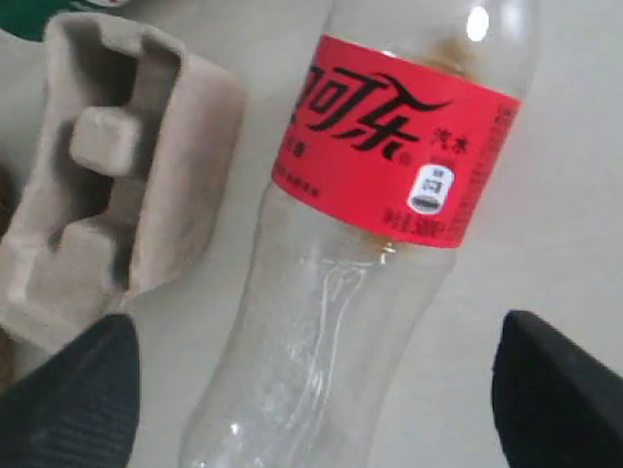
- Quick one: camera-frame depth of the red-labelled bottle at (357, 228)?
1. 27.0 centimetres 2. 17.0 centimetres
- 2.
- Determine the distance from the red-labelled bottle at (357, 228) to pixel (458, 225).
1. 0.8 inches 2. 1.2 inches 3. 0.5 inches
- 2.
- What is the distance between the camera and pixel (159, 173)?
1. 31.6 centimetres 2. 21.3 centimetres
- 2.
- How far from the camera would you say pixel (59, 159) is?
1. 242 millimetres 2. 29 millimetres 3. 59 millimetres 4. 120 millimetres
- 1.
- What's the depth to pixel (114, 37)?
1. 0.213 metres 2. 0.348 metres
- 1.
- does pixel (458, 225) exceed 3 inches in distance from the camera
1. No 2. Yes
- 2.
